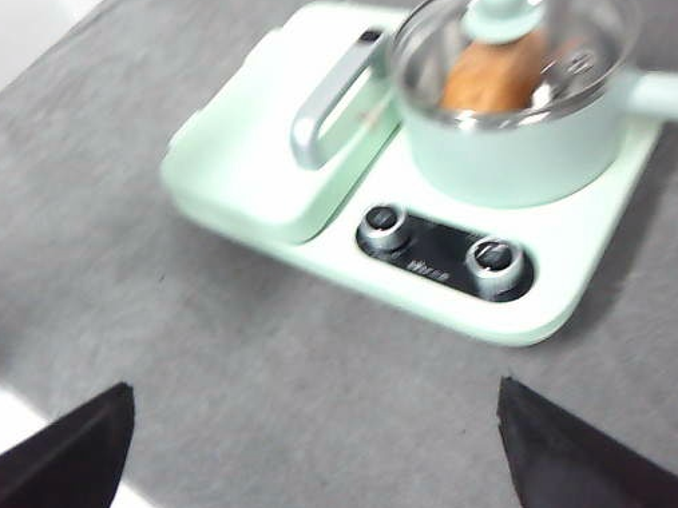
Q1. From the wrist camera's view, which side of the lid at pixel 573,18 faces away from the gripper: right or left?
A. left B. right
A1. B

Q2. If you cut the picture in two and binned the half with the potato at pixel 495,75, which half, left or right, did you bin?
A. right B. left
A2. A

